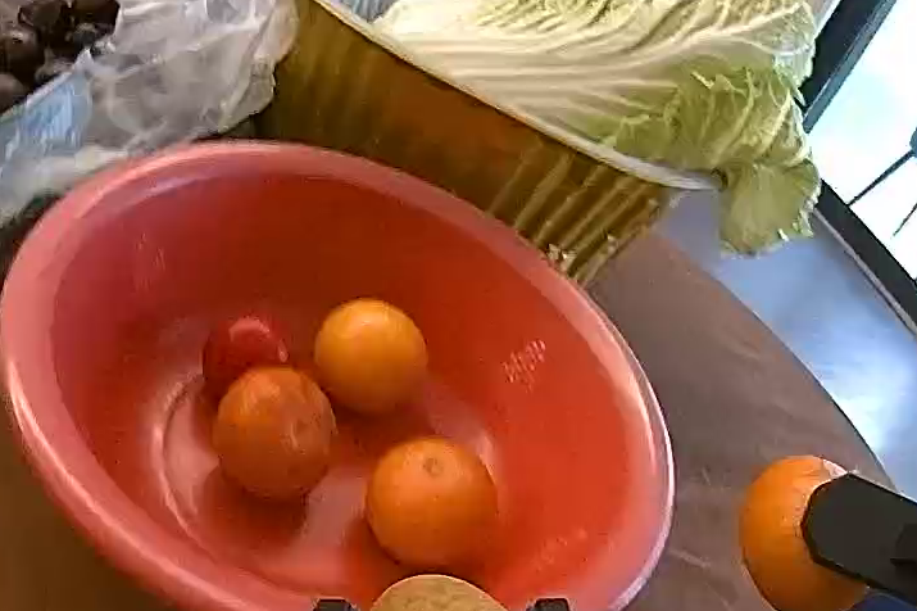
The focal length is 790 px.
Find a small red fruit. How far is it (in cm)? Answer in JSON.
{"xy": [244, 348], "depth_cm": 24.0}
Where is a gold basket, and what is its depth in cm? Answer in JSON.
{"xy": [466, 143], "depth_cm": 28.5}
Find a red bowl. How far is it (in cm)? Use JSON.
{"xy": [107, 297], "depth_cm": 21.3}
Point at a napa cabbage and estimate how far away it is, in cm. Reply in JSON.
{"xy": [632, 53], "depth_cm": 29.3}
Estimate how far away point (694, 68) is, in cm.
29.4
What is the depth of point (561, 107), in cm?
30.2
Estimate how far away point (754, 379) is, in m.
0.417
